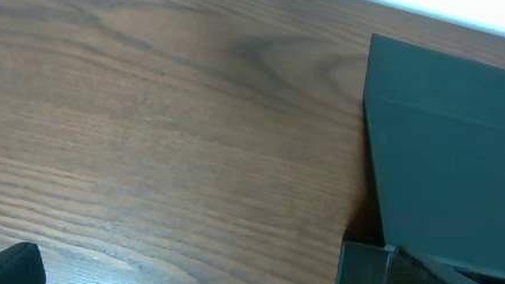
The distance from the fingertips to the container seen at (450, 154) is 400 mm.
